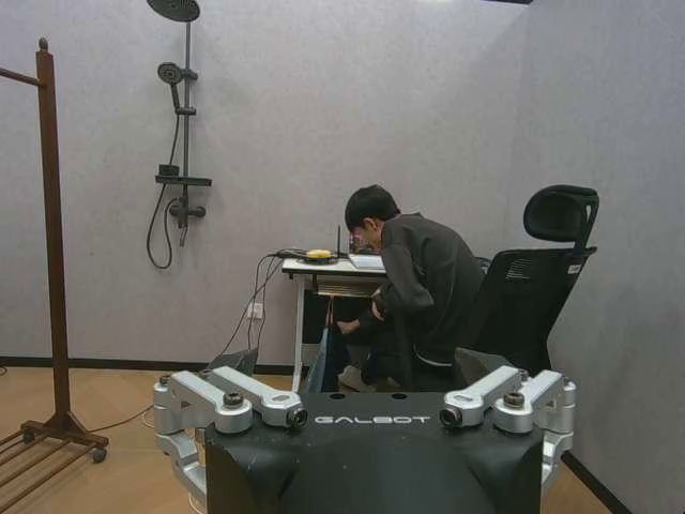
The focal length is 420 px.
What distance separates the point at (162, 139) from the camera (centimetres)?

226.4

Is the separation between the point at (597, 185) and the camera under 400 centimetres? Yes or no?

yes

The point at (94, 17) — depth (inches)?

85.0

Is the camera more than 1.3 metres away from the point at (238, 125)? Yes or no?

yes

